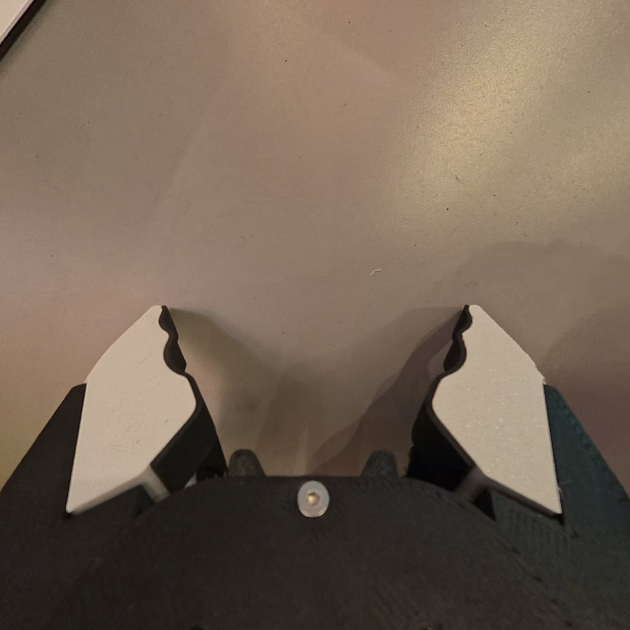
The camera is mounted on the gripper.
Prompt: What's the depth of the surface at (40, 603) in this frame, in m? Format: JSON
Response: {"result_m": 0.041}

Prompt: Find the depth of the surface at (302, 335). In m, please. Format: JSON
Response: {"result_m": 0.133}

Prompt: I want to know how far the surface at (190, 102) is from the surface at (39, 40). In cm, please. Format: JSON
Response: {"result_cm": 9.1}

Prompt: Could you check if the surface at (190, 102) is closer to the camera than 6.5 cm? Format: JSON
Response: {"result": false}

